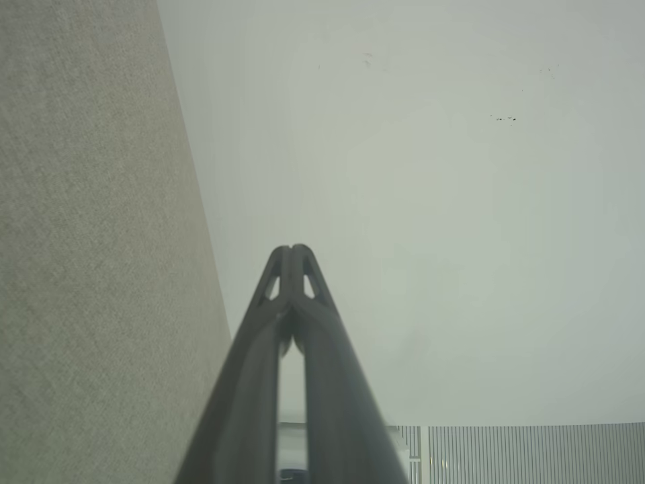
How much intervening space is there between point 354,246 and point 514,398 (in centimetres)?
82.2

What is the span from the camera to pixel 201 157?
1.977ft

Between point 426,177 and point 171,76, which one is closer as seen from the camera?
point 171,76

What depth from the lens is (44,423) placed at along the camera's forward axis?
0.164 metres

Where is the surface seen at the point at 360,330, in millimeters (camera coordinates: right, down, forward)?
(104, 248, 937)

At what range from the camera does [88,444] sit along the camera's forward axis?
0.651 feet

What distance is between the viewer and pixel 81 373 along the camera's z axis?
0.190 metres

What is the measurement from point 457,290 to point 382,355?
0.323m

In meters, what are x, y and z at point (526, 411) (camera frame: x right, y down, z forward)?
(0.681, 0.567, 1.126)

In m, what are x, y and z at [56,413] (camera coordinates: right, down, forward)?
(-0.148, 0.096, 0.172)

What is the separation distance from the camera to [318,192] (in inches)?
26.14

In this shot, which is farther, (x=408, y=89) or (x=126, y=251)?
(x=408, y=89)

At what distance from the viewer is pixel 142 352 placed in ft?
0.844

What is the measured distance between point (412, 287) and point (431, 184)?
28.7cm

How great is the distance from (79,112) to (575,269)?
101.2 cm

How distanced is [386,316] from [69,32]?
86.2 centimetres

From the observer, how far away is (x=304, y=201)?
0.676 m

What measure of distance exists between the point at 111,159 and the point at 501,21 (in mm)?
584

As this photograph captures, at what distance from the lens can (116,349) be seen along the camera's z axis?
223mm

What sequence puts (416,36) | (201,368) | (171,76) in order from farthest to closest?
(416,36)
(201,368)
(171,76)

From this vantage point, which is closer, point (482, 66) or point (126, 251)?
point (126, 251)

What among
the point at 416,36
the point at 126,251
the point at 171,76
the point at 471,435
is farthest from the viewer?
the point at 471,435

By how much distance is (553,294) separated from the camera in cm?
87.8
